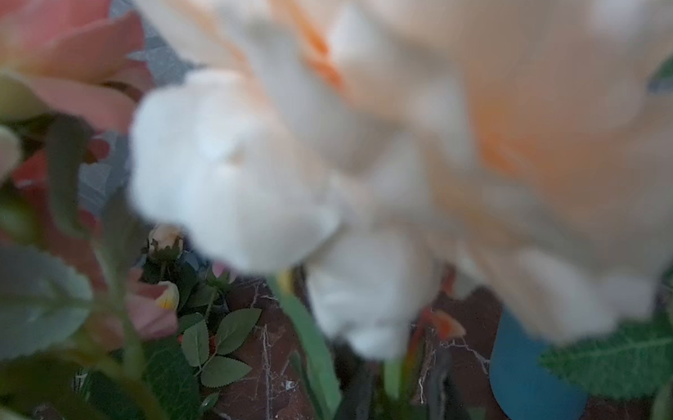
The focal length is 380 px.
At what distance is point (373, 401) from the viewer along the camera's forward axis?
0.269 feet

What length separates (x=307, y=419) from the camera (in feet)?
1.488

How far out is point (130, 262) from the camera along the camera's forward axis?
11.2 cm

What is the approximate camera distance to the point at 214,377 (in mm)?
499

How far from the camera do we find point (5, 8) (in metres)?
0.081

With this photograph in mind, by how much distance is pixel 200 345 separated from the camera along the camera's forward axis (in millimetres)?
490

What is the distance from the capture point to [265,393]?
1.594 feet
